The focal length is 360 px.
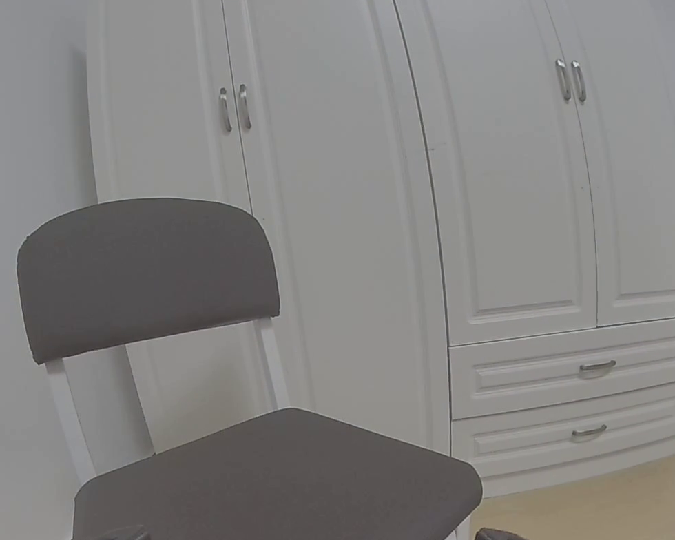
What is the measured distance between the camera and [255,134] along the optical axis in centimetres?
79.9

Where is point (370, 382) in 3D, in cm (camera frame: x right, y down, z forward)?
(8.0, 25.9, 80.1)

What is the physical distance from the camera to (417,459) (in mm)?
345

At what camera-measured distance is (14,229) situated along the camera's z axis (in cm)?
72.6

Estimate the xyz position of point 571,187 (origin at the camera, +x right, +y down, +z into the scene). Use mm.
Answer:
(552, -218, 786)

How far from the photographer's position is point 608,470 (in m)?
0.790

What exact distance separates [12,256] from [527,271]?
1258 mm

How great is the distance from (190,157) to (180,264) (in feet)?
1.355

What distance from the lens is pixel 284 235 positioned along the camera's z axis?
801mm

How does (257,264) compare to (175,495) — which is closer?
(175,495)

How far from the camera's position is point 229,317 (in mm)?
545

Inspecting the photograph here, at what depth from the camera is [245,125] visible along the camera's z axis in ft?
2.618

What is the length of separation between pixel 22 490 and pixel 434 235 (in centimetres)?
112.6

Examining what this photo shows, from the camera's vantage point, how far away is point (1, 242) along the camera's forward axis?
67.6 cm

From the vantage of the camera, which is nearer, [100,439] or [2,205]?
[2,205]

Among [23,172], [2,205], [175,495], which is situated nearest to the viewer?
[175,495]

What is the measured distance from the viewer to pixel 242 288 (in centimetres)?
55.8

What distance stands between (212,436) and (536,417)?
2.567 ft

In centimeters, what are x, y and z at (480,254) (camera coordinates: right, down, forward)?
(32.1, -4.3, 79.3)

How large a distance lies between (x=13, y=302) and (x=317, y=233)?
0.771 meters

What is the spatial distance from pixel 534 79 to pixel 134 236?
916mm

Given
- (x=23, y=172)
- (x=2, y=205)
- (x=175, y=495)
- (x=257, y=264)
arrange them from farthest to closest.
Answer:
(x=23, y=172) > (x=2, y=205) > (x=257, y=264) > (x=175, y=495)

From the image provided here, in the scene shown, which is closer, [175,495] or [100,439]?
[175,495]
